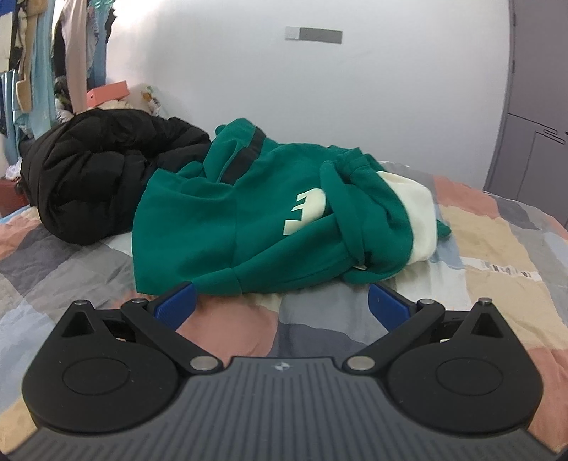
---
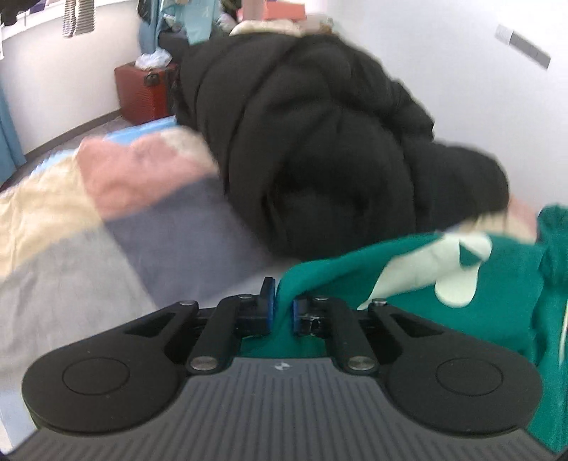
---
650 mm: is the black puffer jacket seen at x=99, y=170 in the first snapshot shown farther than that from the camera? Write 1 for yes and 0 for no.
0
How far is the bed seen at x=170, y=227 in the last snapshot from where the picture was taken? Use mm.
It's 302 mm away.
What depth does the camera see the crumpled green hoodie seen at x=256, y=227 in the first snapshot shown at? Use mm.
The crumpled green hoodie seen at x=256, y=227 in the first snapshot shown sits about 404 mm away.
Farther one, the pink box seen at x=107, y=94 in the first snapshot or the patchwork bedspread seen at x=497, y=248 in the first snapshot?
The pink box is further.
